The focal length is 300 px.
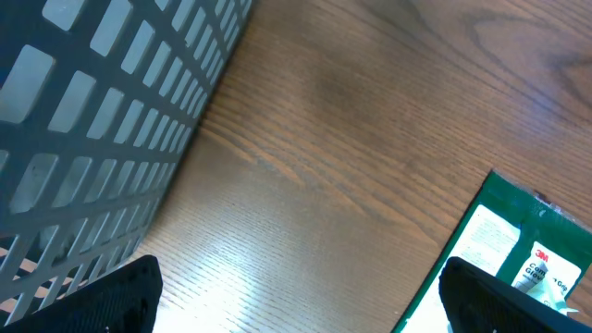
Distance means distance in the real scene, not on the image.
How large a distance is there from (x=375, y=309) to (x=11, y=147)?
33.2 cm

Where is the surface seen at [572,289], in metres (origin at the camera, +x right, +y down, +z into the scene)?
(0.296, 0.131, 0.321)

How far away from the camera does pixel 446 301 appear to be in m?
0.093

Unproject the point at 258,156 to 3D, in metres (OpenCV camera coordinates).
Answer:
(-0.044, -0.012, 0.337)

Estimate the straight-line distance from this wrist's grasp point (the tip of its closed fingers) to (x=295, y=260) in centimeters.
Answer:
24.5

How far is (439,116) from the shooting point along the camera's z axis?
340 mm

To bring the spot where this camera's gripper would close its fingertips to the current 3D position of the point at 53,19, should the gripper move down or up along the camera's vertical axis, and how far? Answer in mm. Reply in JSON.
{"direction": "up", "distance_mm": 83}

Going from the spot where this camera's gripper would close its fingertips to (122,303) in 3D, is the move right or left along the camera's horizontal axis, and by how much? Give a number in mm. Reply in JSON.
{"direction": "left", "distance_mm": 45}

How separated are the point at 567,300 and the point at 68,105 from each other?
474 mm

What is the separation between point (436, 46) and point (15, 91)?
0.371 metres

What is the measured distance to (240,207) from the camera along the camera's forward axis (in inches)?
13.13

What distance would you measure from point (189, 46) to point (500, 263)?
363 millimetres

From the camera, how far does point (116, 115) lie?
0.155 m

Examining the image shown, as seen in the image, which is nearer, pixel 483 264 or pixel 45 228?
pixel 45 228

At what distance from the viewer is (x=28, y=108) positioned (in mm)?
104

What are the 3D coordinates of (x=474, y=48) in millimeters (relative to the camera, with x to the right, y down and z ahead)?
(205, -137, 345)

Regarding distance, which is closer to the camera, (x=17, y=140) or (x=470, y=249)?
(x=17, y=140)

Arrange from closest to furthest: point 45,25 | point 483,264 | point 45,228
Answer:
point 45,25 < point 45,228 < point 483,264

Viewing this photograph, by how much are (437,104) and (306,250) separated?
220 millimetres

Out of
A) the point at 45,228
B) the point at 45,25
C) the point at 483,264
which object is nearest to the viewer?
the point at 45,25

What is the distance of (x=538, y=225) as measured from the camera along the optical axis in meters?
0.325

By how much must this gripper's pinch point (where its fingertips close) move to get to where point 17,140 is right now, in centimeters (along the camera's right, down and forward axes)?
(-9.9, -4.3, 1.0)

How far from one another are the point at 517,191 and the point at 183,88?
1.171 ft

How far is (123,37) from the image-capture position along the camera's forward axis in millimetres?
135

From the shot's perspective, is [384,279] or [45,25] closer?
[45,25]

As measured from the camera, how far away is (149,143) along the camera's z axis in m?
0.211

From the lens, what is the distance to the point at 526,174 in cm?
33.6
